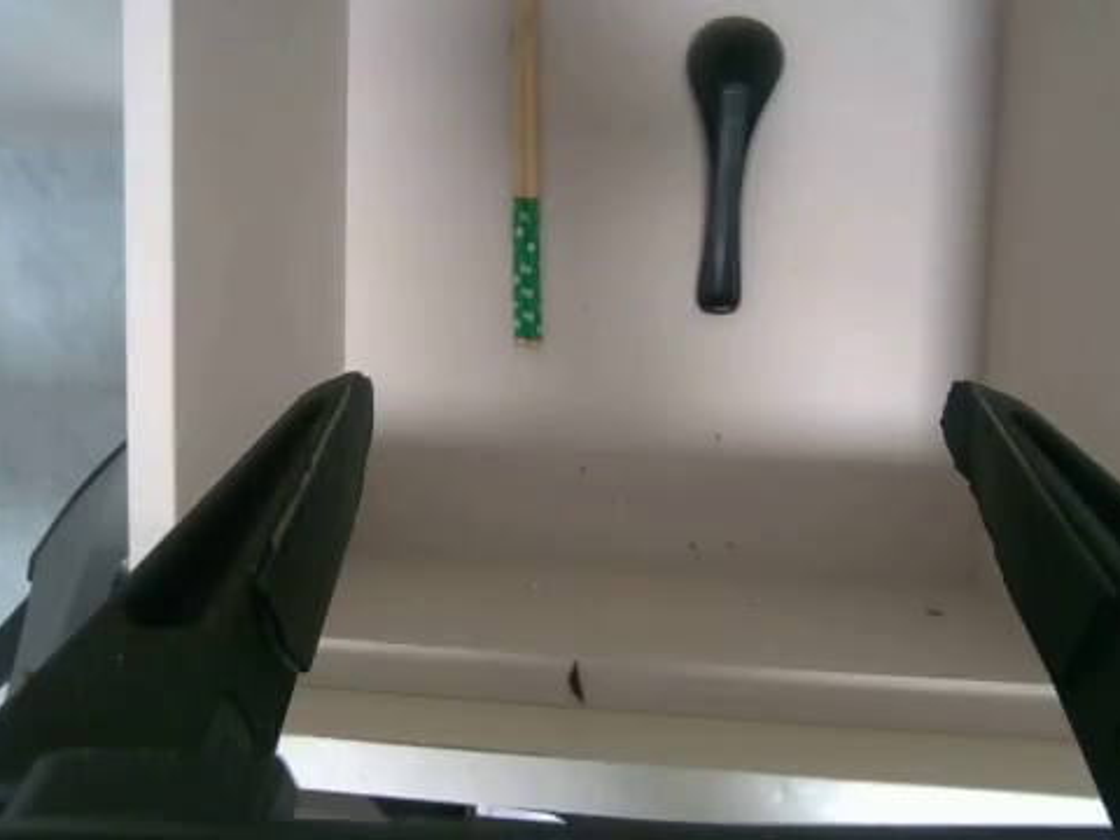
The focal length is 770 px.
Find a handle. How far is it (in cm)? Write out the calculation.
Pixel: (717, 292)
Edge pixels: (718, 312), (731, 86)
Span in pixels = √((731 - 718)² + (312 - 86)²) = 226 px
Physical span ≈ 10.9 cm
Distance from the camera = focal length · physical span / span in pixels = 770 · 10.9 / 226 = 37.1 cm
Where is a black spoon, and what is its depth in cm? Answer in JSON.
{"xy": [733, 47], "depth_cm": 37.3}
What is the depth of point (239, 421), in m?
0.305
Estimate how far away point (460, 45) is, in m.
0.391
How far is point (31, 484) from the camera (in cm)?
93.2
